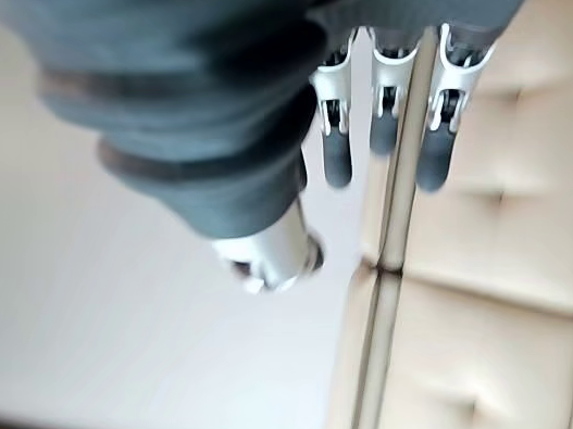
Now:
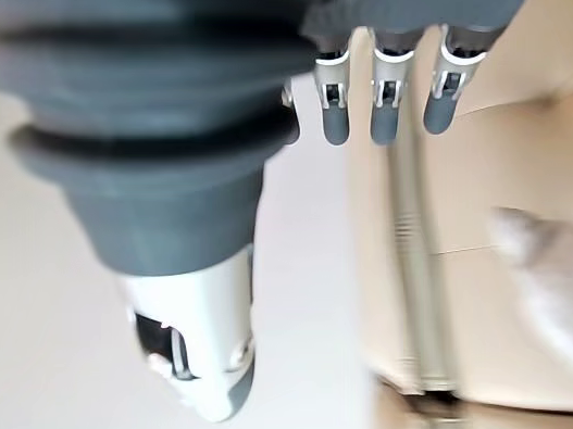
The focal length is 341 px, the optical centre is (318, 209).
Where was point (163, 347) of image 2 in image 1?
on the gripper
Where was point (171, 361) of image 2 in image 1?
on the gripper
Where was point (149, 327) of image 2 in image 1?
on the gripper
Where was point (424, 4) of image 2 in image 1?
on the gripper
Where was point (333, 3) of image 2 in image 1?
on the gripper
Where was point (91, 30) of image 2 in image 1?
on the gripper
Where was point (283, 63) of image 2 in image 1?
on the gripper
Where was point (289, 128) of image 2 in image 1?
on the gripper
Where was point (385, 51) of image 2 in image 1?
on the gripper
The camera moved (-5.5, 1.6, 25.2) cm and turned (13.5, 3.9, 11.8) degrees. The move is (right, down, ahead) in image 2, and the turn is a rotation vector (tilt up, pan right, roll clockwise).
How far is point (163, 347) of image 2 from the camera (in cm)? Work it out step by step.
In image 1: it moves with the camera, so can't triangulate
Depth ≈ 7.2 cm
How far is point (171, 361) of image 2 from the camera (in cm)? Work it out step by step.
In image 1: it moves with the camera, so can't triangulate
Depth ≈ 7.5 cm
